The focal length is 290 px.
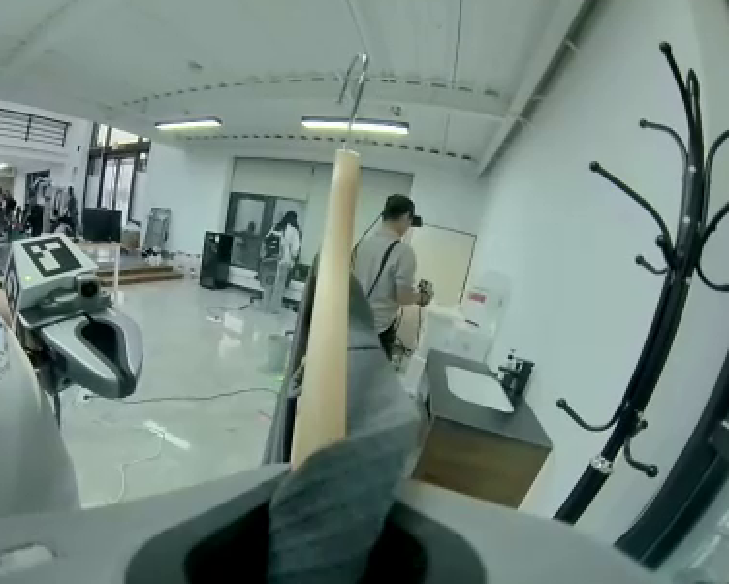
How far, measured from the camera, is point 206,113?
11.792 ft

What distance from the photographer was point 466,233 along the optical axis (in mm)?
4162

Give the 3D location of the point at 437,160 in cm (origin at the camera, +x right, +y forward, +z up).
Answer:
(110.8, 422.3, 195.8)

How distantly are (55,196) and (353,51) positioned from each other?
6.991m

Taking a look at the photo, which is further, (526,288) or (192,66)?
(192,66)

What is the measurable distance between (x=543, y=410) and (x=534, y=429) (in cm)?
12.9

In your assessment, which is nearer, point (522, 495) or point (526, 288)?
point (522, 495)

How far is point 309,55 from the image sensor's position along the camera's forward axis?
227.9 cm

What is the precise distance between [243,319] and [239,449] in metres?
2.351

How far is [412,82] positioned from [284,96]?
4.487ft

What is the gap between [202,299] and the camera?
12.856 ft

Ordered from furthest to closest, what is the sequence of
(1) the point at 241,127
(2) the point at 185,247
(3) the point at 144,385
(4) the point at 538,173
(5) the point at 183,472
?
1. (2) the point at 185,247
2. (1) the point at 241,127
3. (4) the point at 538,173
4. (3) the point at 144,385
5. (5) the point at 183,472

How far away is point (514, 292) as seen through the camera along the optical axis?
2.008m

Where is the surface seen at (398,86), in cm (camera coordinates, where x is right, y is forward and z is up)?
(38.7, 264.9, 204.4)

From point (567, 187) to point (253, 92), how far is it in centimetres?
328.2

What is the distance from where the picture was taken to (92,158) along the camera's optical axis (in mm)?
4353

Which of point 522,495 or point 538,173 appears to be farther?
point 538,173

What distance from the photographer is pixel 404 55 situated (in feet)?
7.053

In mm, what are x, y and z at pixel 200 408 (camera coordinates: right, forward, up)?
(-1077, 1658, -774)

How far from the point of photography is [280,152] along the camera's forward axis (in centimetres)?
454.2

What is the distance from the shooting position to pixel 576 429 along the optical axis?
83.0 cm

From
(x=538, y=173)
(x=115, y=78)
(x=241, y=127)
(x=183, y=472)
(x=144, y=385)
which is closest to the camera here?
(x=183, y=472)

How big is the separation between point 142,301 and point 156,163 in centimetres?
343.7
